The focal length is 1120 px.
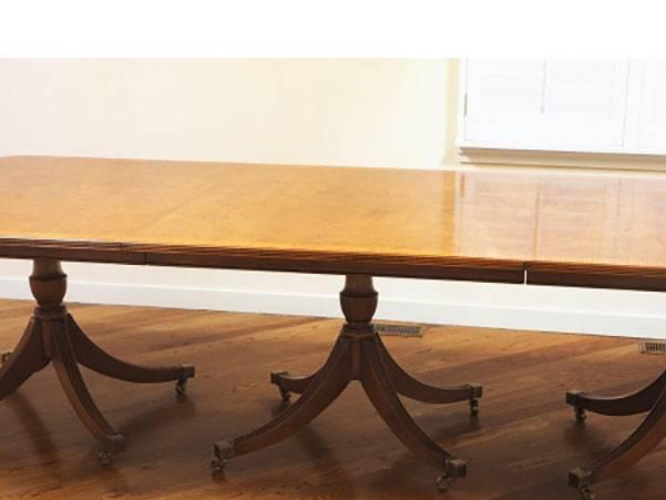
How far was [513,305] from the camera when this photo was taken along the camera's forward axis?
3.81 m

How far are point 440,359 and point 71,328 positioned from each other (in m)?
1.15

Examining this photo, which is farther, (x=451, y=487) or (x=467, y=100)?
(x=467, y=100)

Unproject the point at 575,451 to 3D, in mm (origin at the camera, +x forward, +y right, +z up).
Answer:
(2817, 615, -511)

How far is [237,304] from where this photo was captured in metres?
4.01

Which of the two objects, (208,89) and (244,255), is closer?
(244,255)

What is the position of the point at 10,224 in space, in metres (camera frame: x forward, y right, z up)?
(2.41, -0.69, 0.05)

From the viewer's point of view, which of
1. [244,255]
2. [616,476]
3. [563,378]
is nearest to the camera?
[244,255]

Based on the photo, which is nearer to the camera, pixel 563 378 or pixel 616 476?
pixel 616 476

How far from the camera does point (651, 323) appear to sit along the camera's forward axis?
3721 mm

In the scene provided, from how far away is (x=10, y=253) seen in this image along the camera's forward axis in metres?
2.37

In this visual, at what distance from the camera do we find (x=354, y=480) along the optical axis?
265 cm

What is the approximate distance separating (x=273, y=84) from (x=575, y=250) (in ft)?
6.10

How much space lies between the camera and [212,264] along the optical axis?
229 cm

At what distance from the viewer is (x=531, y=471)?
270 centimetres

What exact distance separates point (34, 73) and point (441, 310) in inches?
65.5

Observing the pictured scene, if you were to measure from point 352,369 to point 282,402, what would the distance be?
0.46 metres

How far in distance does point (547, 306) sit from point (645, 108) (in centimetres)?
72

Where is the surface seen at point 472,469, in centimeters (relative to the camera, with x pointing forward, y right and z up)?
(271, 34, -53)

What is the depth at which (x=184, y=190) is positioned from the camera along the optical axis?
2.77 metres

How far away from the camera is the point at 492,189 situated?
9.15 feet

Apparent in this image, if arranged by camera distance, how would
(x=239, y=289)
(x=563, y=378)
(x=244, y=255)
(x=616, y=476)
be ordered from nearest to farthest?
(x=244, y=255), (x=616, y=476), (x=563, y=378), (x=239, y=289)

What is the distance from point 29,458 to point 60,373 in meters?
0.23
